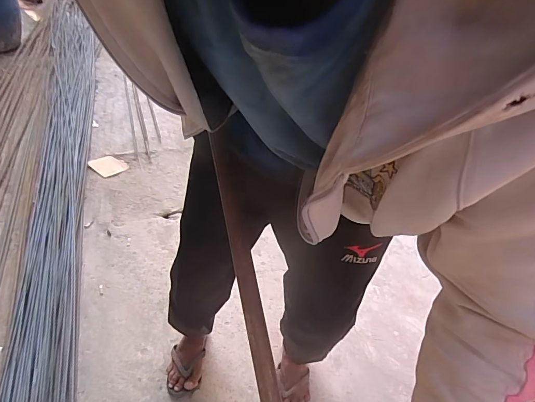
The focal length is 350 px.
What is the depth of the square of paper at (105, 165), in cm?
172.6
